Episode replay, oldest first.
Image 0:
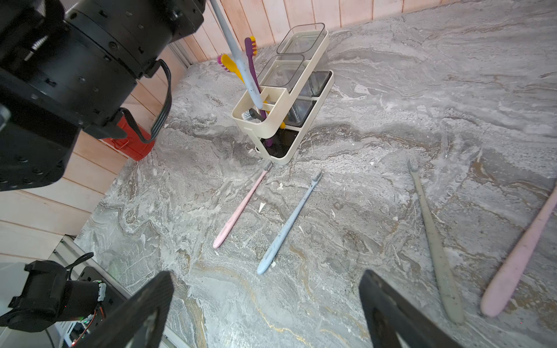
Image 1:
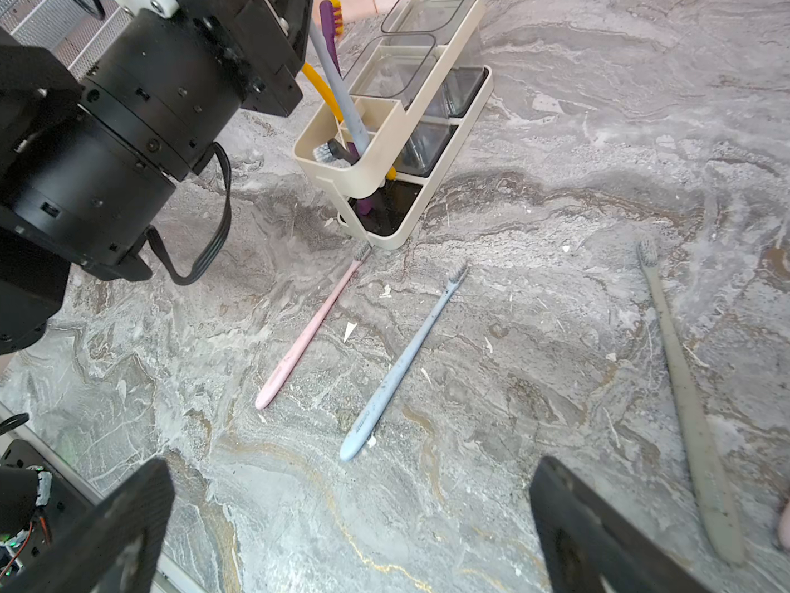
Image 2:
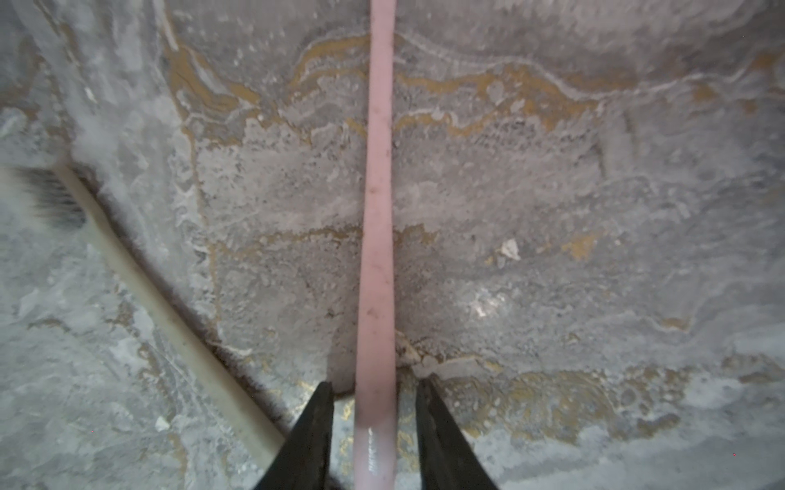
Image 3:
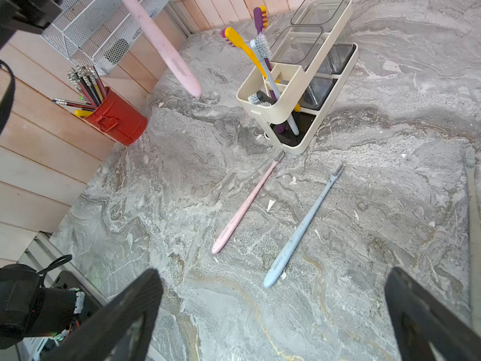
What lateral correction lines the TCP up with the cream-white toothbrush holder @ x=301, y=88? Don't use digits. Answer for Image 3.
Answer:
three centimetres to the right
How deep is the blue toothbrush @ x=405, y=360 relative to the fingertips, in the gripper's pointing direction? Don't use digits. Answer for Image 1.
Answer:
nineteen centimetres
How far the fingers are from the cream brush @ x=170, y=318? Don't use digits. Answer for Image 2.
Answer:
eight centimetres
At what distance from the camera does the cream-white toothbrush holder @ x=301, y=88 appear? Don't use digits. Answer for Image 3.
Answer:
thirty-three centimetres
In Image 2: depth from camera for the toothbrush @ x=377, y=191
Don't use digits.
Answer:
nine centimetres
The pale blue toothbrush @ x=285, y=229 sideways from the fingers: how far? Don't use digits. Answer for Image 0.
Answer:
three centimetres to the right
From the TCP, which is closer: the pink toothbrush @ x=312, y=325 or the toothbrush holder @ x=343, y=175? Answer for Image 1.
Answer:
the toothbrush holder
